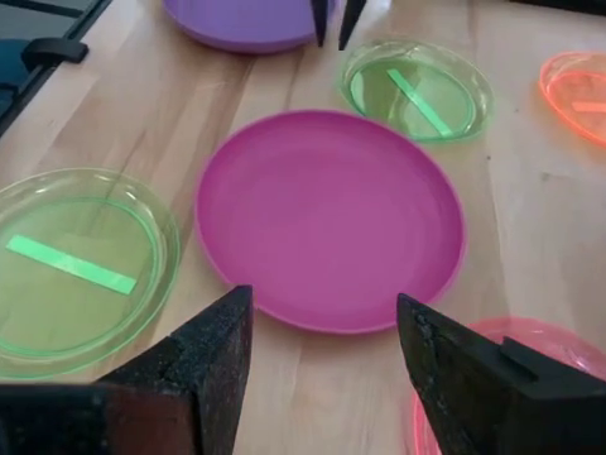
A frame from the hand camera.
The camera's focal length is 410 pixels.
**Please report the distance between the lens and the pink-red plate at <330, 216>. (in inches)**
12.2in.

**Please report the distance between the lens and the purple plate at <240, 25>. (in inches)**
17.4in.

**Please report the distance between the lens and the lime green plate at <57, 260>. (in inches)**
11.1in.

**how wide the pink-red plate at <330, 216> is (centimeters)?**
19.0cm.

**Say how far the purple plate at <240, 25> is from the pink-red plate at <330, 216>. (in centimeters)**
26.3cm.

